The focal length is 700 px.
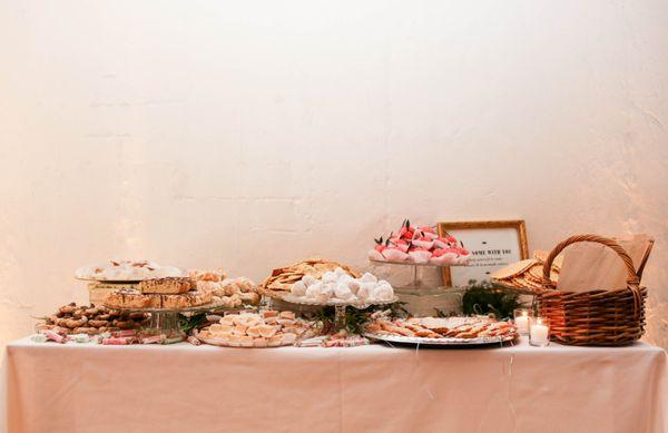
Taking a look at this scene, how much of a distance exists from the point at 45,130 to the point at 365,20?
5.55 feet

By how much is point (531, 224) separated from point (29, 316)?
8.31 feet

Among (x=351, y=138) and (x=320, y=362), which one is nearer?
(x=320, y=362)

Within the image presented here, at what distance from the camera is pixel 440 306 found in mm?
2914

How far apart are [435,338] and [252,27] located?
73.7 inches

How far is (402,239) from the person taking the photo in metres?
2.97

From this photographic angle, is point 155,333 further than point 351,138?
No

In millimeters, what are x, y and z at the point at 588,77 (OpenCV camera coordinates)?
(1221, -668, 3365)

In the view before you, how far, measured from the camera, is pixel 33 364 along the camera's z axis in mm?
2479

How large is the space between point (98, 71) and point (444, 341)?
7.34 ft

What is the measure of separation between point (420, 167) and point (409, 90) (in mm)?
378

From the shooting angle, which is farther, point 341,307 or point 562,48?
point 562,48

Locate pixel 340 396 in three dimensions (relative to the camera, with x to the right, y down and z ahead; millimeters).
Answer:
(21, 620, 2412)

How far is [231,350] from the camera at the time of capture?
2434 millimetres

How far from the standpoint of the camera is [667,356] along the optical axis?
2.37 meters

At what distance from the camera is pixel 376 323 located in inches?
103

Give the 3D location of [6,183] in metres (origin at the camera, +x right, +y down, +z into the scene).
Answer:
(-1.65, -0.17, 3.54)

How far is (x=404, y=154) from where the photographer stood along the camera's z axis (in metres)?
3.42

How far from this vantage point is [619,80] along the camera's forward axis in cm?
335

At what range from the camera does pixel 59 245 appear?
3.52 meters

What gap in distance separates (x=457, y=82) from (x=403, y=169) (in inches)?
19.4
